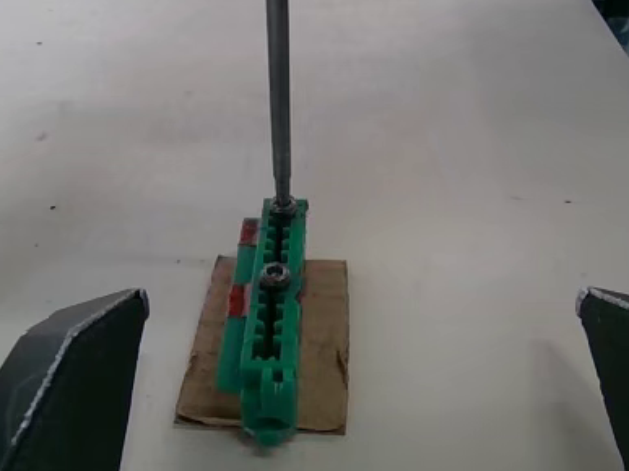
Which is the more distant of the spot at pixel 208,455 and the spot at pixel 363,272?
[1] the spot at pixel 363,272
[2] the spot at pixel 208,455
Answer:
1
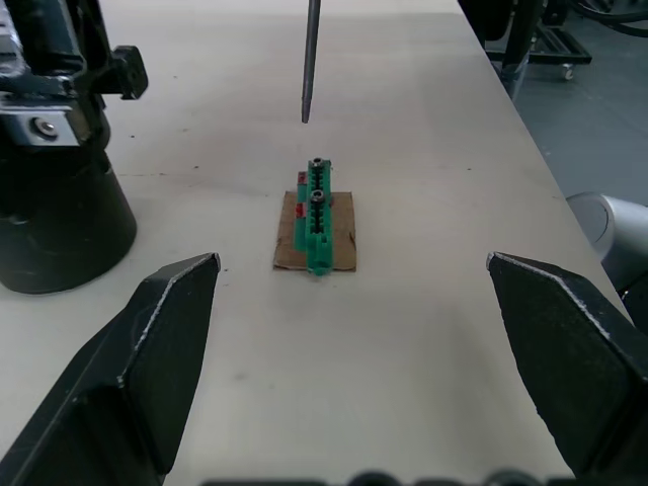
Which is the more distant of the green-and-brown block at 317,228 and the spot at pixel 279,371?
[1] the spot at pixel 279,371
[2] the green-and-brown block at 317,228
Answer:
2
